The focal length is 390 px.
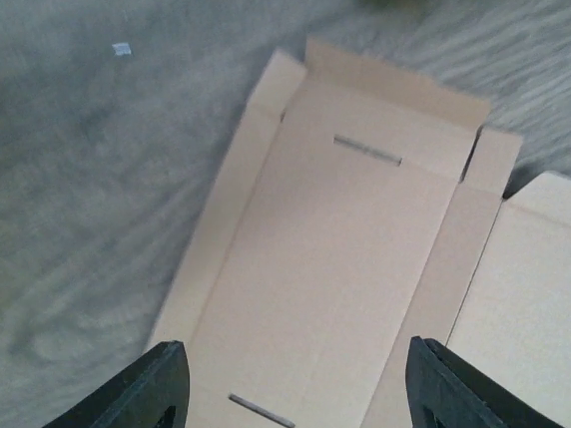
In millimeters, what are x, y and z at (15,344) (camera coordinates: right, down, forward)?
(-211, 102, 305)

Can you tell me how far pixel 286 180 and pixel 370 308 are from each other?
0.352 ft

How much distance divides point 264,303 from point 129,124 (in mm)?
175

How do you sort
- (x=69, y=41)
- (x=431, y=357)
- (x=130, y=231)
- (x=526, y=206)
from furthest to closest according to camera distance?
(x=69, y=41) > (x=130, y=231) > (x=526, y=206) > (x=431, y=357)

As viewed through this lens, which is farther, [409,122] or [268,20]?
[268,20]

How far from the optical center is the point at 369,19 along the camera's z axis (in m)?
0.286

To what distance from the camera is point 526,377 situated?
242 millimetres

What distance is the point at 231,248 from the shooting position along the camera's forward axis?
11.20 inches

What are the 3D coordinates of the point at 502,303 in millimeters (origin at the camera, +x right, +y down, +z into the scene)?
(142, 59, 249)

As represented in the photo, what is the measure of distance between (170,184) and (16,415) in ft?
0.699

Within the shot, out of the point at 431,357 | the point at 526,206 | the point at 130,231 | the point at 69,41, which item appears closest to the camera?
the point at 431,357

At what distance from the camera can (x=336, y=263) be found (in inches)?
10.64

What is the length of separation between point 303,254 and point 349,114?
0.106m

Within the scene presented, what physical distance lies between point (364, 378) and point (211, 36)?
0.907 ft

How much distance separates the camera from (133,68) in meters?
0.315

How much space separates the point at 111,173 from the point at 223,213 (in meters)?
0.097

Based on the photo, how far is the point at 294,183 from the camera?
11.09 inches

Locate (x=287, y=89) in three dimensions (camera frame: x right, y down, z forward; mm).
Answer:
(2, -92, 291)

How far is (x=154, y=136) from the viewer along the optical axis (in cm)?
30.5

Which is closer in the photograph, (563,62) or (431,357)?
(431,357)

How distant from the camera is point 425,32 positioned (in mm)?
278

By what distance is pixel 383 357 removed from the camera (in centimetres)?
25.8

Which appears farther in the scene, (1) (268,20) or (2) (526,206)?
(1) (268,20)
